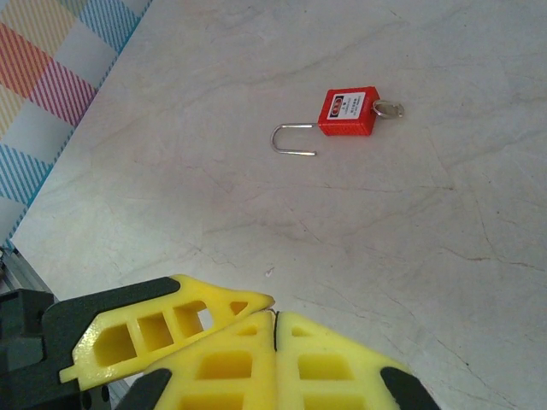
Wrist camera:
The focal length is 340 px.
How far is the spot at (312,155) from where the picture was taken? No need to be exact.
320 mm

Find a red padlock and give the pixel.
(348,113)

